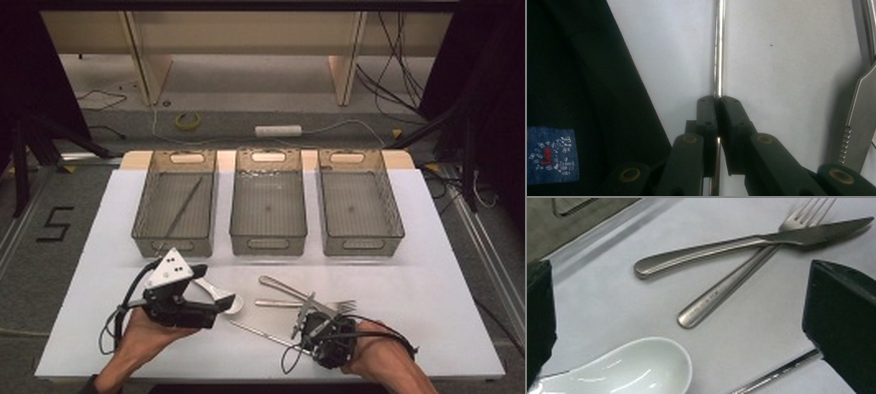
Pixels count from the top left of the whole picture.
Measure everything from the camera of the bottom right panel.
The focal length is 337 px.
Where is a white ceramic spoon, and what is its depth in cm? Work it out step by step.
Location: (625, 376)
Edge pixels: (551, 377), (691, 377)
Apparent span = 691 - 551 = 140 px
Real span ≈ 7.7 cm
Distance = focal length · real span / apparent span = 337 · 7.7 / 140 = 18.5 cm
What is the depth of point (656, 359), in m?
0.198
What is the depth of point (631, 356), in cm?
19.8
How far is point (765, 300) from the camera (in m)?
0.245
